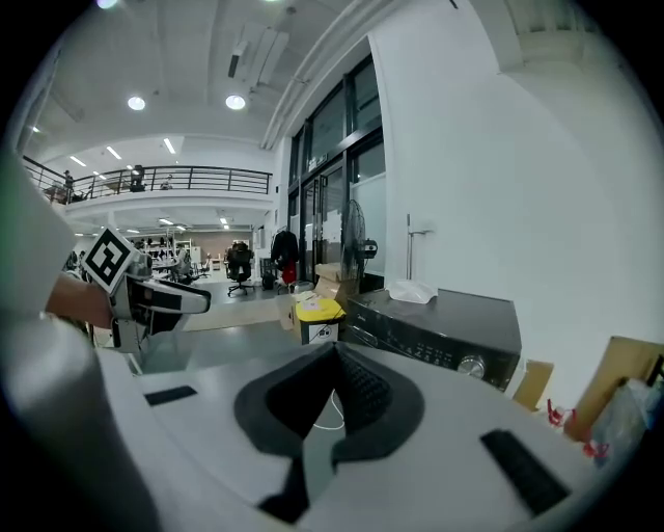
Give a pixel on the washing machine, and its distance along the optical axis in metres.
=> (446, 323), 0.38 m
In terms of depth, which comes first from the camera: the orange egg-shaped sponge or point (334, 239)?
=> No orange egg-shaped sponge in this image
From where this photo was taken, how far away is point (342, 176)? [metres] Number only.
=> 2.23
